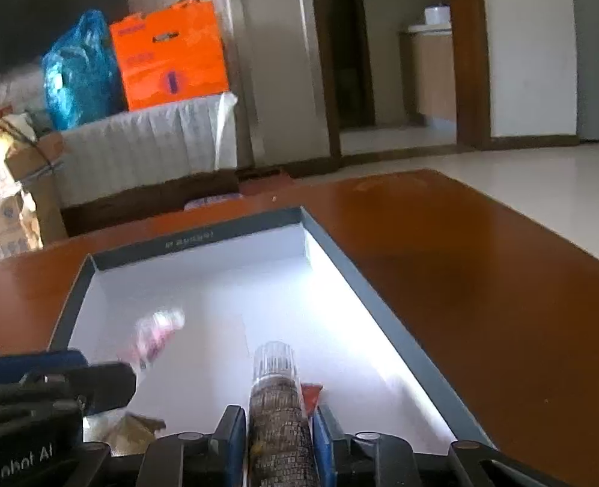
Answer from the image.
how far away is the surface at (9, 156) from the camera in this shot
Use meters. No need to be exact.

From the lens, the surface at (9, 156) is about 1.23 m away.

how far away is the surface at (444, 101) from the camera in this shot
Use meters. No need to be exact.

From the lens, the surface at (444, 101) is about 2.97 m away.

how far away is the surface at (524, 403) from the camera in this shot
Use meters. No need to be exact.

From the lens, the surface at (524, 403) is about 0.19 m away.

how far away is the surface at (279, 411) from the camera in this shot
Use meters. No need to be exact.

From the lens, the surface at (279, 411) is about 0.12 m away.

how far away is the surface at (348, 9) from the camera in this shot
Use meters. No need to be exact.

From the lens, the surface at (348, 9) is about 3.19 m away.

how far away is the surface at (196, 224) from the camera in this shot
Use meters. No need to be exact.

From the lens, the surface at (196, 224) is about 0.47 m away.

